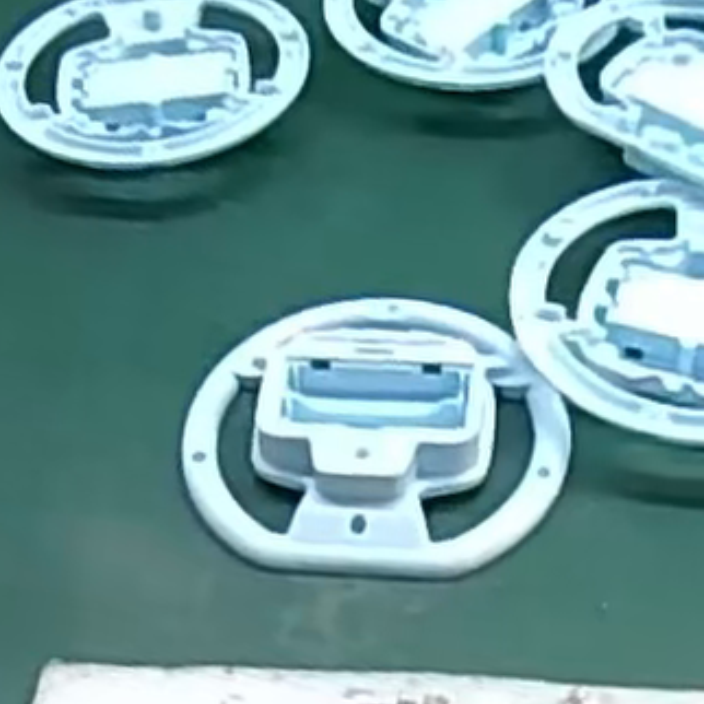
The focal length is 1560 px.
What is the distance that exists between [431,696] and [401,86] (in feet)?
0.809

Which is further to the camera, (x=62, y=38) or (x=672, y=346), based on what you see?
(x=62, y=38)

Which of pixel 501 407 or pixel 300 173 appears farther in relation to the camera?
pixel 300 173

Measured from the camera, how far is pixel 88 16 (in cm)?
58.1

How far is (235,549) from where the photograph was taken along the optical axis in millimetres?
412

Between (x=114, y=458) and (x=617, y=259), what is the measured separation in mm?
159

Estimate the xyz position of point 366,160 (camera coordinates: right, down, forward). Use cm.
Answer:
(0.5, -6.4, 52.7)

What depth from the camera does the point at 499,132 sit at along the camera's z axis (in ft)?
1.726

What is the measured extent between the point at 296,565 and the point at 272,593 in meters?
0.010

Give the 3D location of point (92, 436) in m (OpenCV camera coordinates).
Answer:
(-0.075, 0.024, 0.449)

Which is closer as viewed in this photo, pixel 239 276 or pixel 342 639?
pixel 342 639

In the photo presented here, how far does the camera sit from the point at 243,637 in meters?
0.395

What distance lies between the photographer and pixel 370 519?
40.6cm

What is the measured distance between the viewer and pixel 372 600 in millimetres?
400

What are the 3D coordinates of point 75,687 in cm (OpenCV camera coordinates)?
(-6.7, 8.1, 37.5)

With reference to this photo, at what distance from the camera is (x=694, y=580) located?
0.398m

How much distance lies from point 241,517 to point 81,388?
77 mm

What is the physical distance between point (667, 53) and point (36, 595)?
0.937 ft

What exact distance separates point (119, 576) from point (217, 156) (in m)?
0.172

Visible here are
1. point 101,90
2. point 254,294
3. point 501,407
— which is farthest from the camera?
point 101,90

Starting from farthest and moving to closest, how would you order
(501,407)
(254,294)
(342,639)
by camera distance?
1. (254,294)
2. (501,407)
3. (342,639)

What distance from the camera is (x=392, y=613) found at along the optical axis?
0.397 metres

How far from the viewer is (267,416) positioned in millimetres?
424
